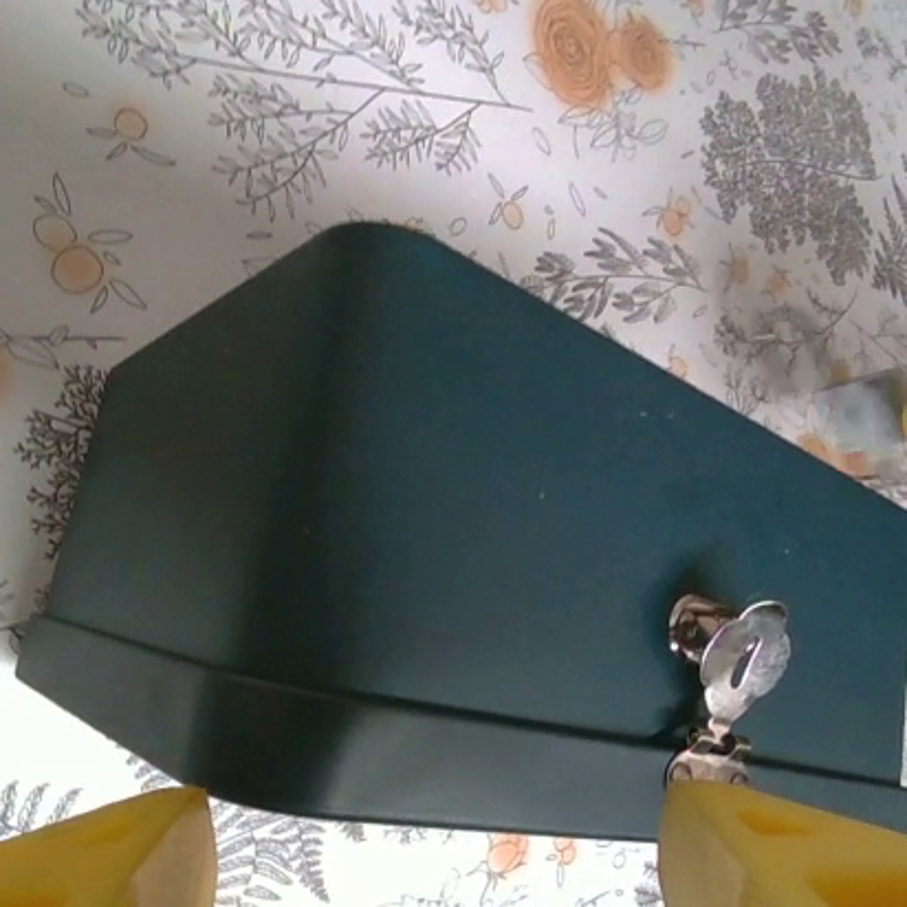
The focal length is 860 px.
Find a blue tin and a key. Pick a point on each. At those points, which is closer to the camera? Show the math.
Blue tin: pixel (436, 485), depth ~ 11.7 cm
Key: pixel (745, 657), depth ~ 14.5 cm
Comparison: 11.7 < 14.5
Closer: blue tin
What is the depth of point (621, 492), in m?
0.139
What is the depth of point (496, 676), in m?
0.122
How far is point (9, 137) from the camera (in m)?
0.204
